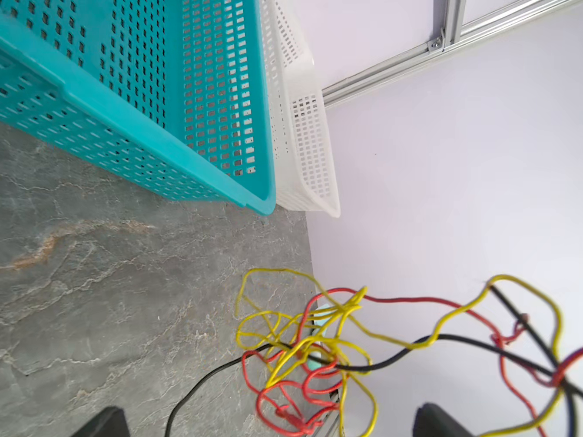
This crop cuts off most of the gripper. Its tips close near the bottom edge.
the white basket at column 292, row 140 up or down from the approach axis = up
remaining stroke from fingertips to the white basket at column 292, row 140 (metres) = 0.343
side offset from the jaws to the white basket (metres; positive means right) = +0.041
